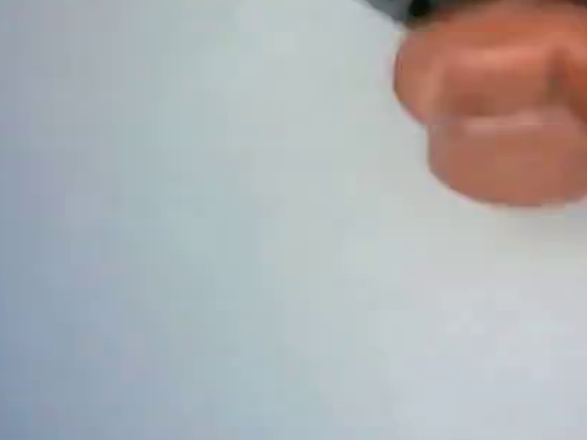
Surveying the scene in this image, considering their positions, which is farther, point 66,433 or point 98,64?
point 66,433

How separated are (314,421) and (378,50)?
0.086 metres

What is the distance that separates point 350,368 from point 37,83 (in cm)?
8.5

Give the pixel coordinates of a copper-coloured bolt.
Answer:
[526, 106]

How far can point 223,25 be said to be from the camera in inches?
4.39

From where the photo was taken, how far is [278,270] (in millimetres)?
135

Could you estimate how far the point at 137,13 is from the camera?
11.3 centimetres

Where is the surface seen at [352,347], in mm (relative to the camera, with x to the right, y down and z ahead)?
(13, 27, 143)

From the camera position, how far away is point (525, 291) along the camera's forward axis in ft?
0.435

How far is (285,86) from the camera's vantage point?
116mm

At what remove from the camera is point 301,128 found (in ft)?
0.391

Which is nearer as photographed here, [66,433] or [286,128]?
[286,128]

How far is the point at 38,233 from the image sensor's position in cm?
13.7

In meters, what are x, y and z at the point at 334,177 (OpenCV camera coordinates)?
(0.008, -0.008, 0.124)

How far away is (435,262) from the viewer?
0.429ft

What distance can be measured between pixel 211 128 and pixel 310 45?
0.024m
